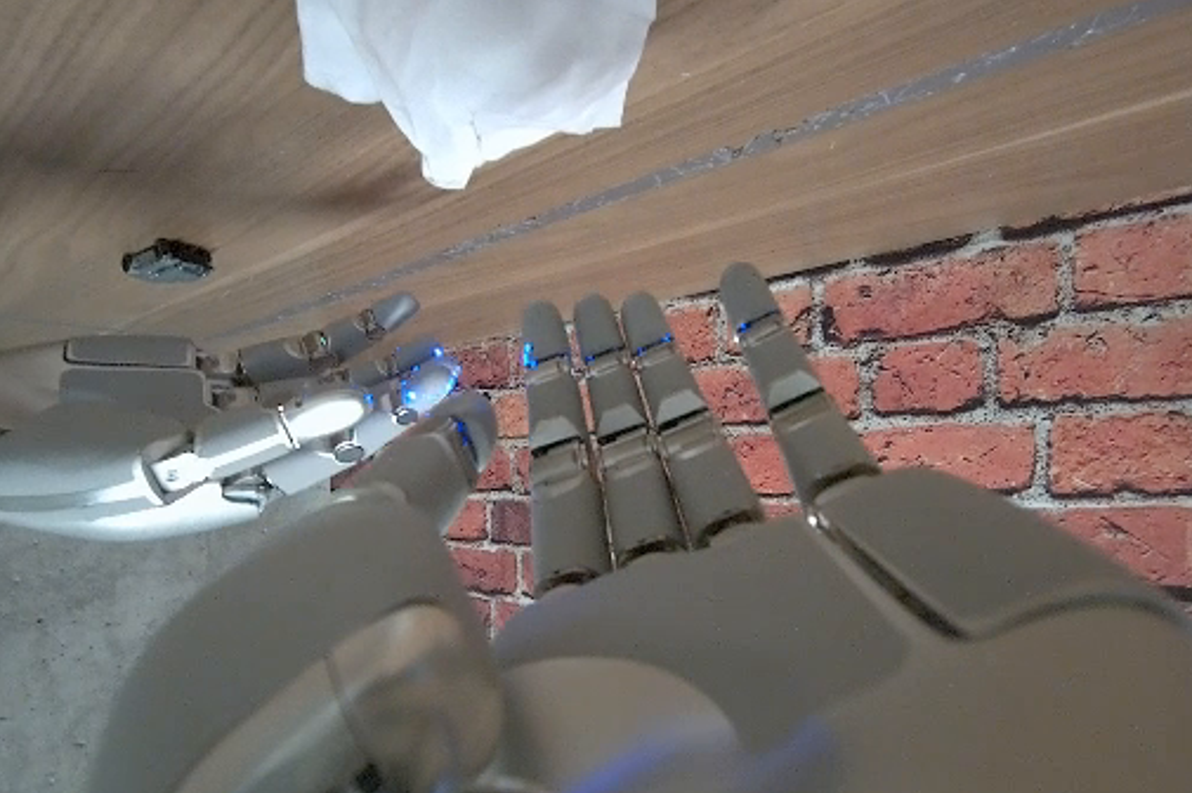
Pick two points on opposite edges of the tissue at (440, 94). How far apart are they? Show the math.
Actual span ~ 12.3 cm
Opposite edges: (329, 94), (626, 94)
Apparent span = 626 - 329 = 297 px
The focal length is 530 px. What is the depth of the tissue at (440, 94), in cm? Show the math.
Distance from the camera = focal length * actual span / apparent span = 530 * 12.3 / 297 = 21.9 cm
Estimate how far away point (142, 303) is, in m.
0.460
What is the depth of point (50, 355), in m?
0.235
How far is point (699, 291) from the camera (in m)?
0.565
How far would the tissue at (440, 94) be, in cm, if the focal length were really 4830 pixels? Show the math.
Distance from the camera = focal length * actual span / apparent span = 4830 * 12.3 / 297 = 200.0 cm
